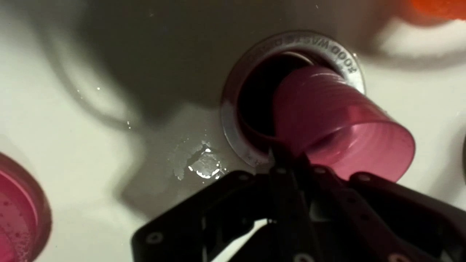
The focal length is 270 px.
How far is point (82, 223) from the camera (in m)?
0.211
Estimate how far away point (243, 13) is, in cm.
17.5
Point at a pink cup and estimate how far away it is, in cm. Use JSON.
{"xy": [332, 124], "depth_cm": 13.6}
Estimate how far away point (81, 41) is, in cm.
16.9
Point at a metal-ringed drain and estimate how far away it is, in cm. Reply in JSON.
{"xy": [306, 46], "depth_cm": 18.6}
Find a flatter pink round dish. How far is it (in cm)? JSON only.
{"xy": [24, 210], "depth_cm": 18.1}
